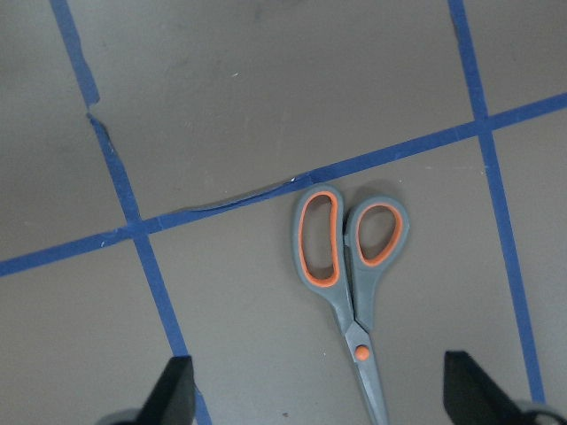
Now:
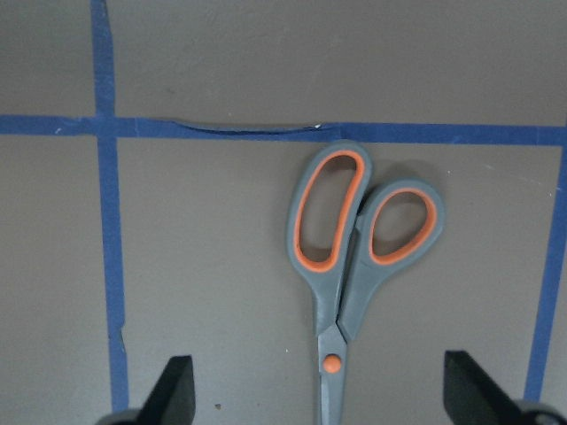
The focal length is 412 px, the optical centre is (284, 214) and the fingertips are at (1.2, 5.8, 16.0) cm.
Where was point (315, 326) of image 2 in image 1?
[340, 328]
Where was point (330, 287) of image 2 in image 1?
[341, 294]
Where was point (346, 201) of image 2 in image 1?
[332, 227]
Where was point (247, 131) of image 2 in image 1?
[242, 199]
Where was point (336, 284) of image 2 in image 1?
[345, 291]
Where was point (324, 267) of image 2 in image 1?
[332, 281]
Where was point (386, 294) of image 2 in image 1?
[385, 286]
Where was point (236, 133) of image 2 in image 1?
[234, 204]
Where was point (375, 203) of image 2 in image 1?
[353, 222]
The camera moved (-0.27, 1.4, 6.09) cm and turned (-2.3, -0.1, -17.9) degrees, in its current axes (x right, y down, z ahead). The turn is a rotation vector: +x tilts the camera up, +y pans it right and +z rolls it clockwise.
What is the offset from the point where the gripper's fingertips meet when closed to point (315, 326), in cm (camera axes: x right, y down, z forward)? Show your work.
Match in image 1: (340, 328)
Lens distortion: small, but the parallax is too slight for a reliable depth
Depth by eye: about 22.1 cm
Right of the camera = (x - centre x) * depth / focal length = (315 - 284) * 22.1 / 412 = 1.7 cm
Down from the camera = (y - centre y) * depth / focal length = (326 - 214) * 22.1 / 412 = 6.0 cm
Offset = (right, down, depth) - fingertips = (1.7, 6.0, 22.1) - (1.2, 5.8, 16.0) = (0.5, 0.2, 6.1) cm
If I closed now, would that point be between the fingertips? no
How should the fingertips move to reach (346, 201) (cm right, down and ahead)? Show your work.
Match in image 1: (332, 227)
Lens distortion: small
Without the rotation = (332, 227) rotated by (2.3, 0.1, 17.9) degrees = (329, 225)
Shift in y = 225 - 201 = 24 px
Pixels from centre = 225 - 214 = 11 px
Depth = (focal length * move down - pixels from centre * move ahead) / shift = (412 * 1.4 - 11 * 6.09) / 24 = (576.8 - 66.99) / 24 = 509.81 / 24 = 21.2 cm
Right of the camera = (x - centre x) * depth / focal length = (346 - 284) * 21.2 / 412 = 3.2 cm
Down from the camera = (y - centre y) * depth / focal length = (201 - 214) * 21.2 / 412 = -0.7 cm
Offset = (right, down, depth) - fingertips = (3.2, -0.7, 21.2) - (1.2, 5.8, 16.0) = (2.0, -6.5, 5.2) cm
If I closed now, would that point be between the fingertips? no
